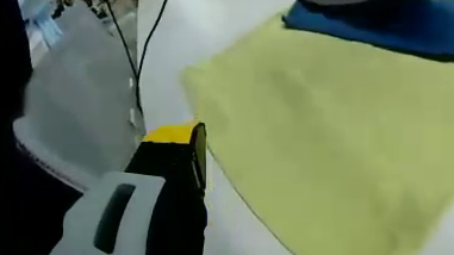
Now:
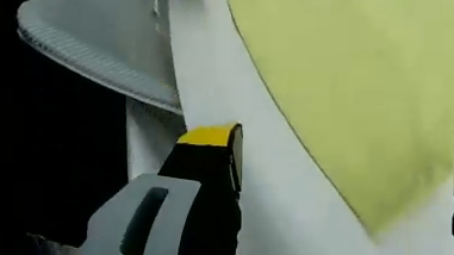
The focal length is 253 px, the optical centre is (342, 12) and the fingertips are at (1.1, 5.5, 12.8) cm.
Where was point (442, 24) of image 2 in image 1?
[391, 116]
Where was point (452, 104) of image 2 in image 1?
[411, 186]
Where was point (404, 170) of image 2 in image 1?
out of view
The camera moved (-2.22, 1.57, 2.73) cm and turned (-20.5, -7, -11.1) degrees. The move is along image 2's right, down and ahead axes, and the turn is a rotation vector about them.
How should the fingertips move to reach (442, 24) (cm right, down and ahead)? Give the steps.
In image 1: (391, 116)
Lens distortion: too large to triangulate
Estimated depth ≈ 18.8 cm
Right of the camera ≈ 7.9 cm
Down from the camera ≈ 1.0 cm
Offset = (right, down, depth) - fingertips = (7.9, 1.0, 18.8) - (1.1, 5.5, 12.8) = (6.8, -4.5, 6.0) cm
Between the fingers? no
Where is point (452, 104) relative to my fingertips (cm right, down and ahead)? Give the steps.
In image 1: (411, 186)
Lens distortion: too large to triangulate
Estimated depth ≈ 14.4 cm
Right of the camera ≈ 7.0 cm
Down from the camera ≈ 5.9 cm
Offset = (right, down, depth) - fingertips = (7.0, 5.9, 14.4) - (1.1, 5.5, 12.8) = (5.9, 0.4, 1.6) cm
Between the fingers? no
